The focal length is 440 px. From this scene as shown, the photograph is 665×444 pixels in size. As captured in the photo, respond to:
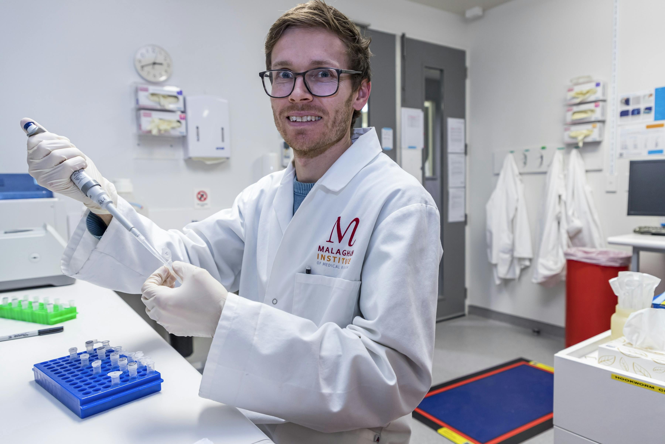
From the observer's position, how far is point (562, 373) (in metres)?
1.25

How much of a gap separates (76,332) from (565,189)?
3.04 meters

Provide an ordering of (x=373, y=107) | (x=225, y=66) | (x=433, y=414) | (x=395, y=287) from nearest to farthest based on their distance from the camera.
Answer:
(x=395, y=287) < (x=433, y=414) < (x=225, y=66) < (x=373, y=107)

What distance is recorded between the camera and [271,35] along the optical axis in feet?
3.84

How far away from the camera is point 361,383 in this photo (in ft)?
2.52

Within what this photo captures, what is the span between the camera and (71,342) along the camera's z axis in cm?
102

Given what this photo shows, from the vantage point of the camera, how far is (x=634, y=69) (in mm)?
2734

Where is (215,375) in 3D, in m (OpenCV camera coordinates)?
(-0.19, 0.25, 0.72)

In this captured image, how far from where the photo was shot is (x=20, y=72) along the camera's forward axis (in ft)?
6.86

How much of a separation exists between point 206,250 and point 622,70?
290 cm

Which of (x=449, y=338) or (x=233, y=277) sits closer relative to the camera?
(x=233, y=277)

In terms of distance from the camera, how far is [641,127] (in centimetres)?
271

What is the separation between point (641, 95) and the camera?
2.70 m

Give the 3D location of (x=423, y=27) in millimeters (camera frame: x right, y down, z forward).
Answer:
(731, -1562, 3506)

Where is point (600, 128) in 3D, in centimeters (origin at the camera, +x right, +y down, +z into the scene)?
(175, -61, 285)

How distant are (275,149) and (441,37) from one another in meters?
1.84

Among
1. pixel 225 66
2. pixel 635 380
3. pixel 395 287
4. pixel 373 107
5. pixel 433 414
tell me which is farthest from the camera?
pixel 373 107

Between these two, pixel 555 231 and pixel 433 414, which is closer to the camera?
pixel 433 414

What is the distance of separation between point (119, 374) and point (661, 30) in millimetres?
3293

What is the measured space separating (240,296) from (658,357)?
3.58 feet

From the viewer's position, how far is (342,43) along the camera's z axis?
111 centimetres

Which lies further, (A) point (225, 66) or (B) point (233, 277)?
(A) point (225, 66)

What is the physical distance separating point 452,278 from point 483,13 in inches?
88.2
